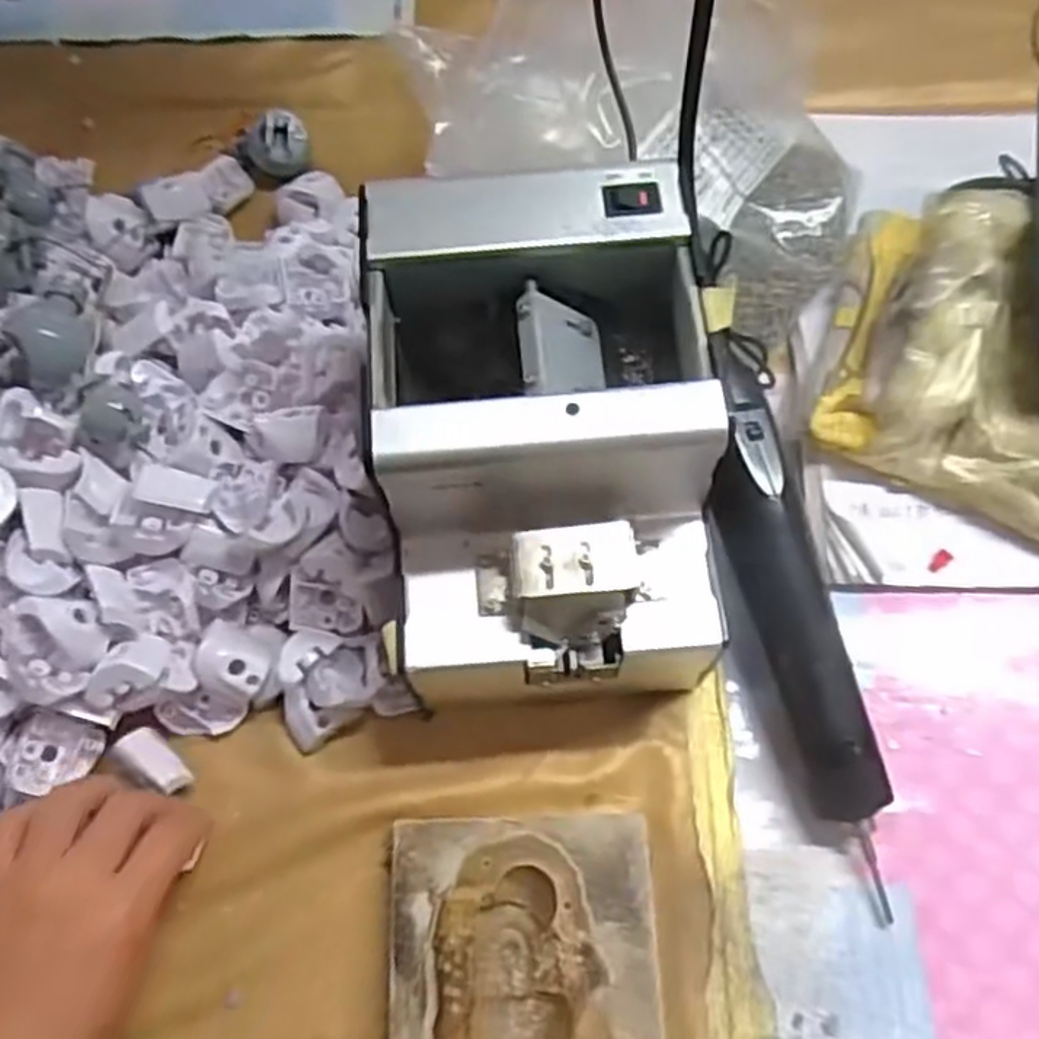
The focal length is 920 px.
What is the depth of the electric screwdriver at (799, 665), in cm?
39.8
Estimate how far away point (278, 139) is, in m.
0.528
